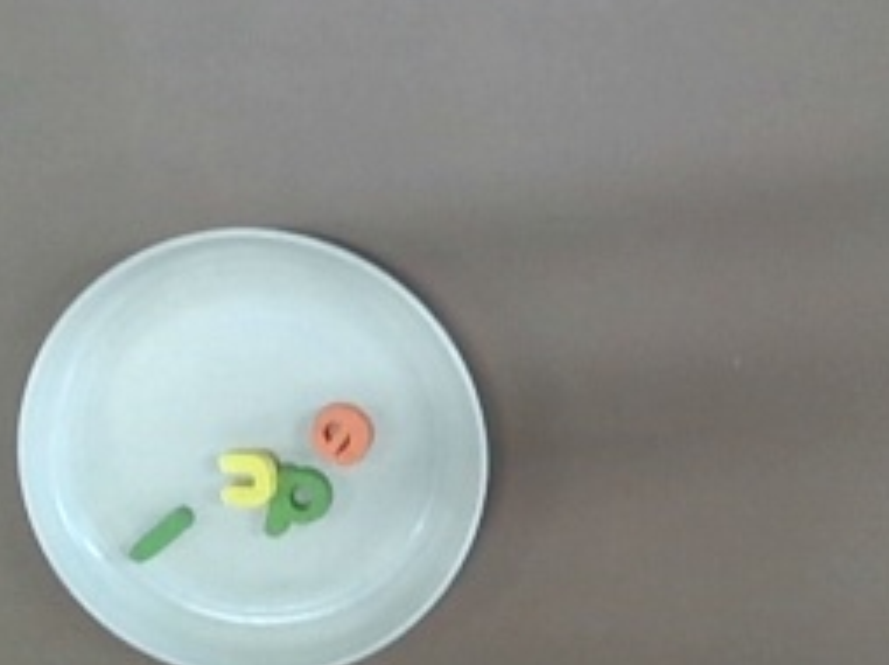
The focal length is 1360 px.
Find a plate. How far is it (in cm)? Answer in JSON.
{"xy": [257, 460], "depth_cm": 58.0}
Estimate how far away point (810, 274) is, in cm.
57.7
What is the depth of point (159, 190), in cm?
57.7
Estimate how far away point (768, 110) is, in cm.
56.6
